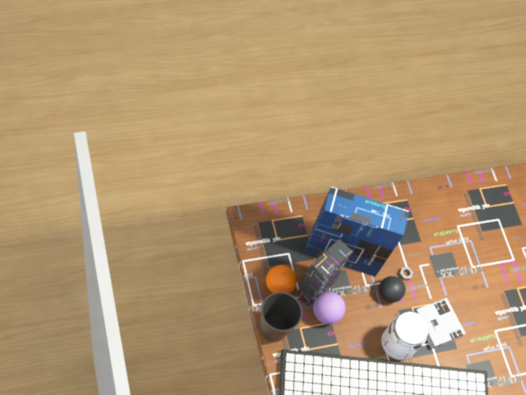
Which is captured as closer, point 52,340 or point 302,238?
point 302,238

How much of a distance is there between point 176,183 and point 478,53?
4.352 ft

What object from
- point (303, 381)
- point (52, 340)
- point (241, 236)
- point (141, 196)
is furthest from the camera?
point (141, 196)

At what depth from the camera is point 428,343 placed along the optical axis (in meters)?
1.873

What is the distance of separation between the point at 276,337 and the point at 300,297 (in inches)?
4.82

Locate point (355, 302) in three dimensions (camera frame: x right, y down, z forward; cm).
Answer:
(19.7, 22.4, 189.3)

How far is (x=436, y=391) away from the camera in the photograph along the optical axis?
5.940ft

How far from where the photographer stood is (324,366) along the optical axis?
1800 mm

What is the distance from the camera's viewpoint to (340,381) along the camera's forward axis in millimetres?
1794

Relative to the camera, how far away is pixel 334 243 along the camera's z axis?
1.844 meters

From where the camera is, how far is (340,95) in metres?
3.283

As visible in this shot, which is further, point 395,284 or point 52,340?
point 52,340

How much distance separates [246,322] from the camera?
282.7 cm

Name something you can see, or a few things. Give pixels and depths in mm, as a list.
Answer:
- jar [404, 336]: 1766 mm
- box [440, 323]: 1870 mm

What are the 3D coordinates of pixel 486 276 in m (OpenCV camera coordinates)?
(0.494, 0.176, 1.966)

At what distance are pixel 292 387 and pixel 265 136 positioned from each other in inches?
59.38

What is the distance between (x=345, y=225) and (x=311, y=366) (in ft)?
0.972

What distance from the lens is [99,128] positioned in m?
3.073
